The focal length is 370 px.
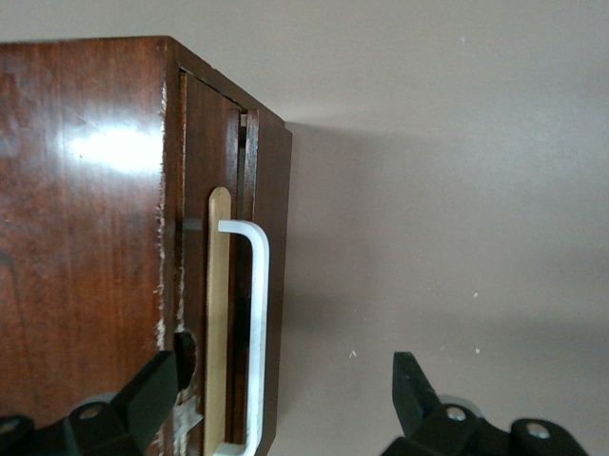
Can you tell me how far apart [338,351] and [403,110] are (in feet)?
0.83

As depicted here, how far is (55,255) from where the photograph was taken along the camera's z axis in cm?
19.4

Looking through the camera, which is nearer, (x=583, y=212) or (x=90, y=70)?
(x=90, y=70)

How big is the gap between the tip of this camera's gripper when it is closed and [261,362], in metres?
0.07

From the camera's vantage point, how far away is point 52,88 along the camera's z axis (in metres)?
0.18

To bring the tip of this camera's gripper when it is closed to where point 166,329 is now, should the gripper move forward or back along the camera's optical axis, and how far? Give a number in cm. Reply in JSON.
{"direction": "forward", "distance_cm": 2.5}

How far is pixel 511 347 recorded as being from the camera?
0.35 m

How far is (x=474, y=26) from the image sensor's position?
0.33 metres

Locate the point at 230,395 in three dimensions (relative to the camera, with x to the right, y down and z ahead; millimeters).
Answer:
(-56, 119, 266)

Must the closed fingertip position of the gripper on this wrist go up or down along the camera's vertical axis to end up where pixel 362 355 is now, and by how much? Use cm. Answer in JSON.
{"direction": "down", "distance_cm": 6.6}

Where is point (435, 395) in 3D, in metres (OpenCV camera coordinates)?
(0.041, 0.052, 0.117)

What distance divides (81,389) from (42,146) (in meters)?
0.13

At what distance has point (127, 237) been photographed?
183mm

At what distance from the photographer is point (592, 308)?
334 mm

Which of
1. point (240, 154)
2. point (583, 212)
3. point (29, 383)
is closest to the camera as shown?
point (29, 383)

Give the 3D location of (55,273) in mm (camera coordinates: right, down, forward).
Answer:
(-134, 22, 195)

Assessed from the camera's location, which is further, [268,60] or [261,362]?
[268,60]

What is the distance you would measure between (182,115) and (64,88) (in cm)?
5.9

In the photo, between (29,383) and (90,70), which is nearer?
(90,70)

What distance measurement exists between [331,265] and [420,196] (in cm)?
11.2

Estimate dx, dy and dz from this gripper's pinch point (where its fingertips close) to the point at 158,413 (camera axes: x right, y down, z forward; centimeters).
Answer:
(-4.4, 0.4, -3.0)

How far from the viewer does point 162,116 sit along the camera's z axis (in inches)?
6.91

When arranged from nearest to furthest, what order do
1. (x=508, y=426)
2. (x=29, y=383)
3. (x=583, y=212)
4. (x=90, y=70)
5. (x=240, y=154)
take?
(x=90, y=70), (x=29, y=383), (x=240, y=154), (x=583, y=212), (x=508, y=426)

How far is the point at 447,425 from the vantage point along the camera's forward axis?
9.9 centimetres

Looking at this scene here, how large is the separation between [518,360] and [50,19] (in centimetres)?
62.2

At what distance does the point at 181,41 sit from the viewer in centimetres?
39.0

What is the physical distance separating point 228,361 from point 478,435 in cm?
19.5
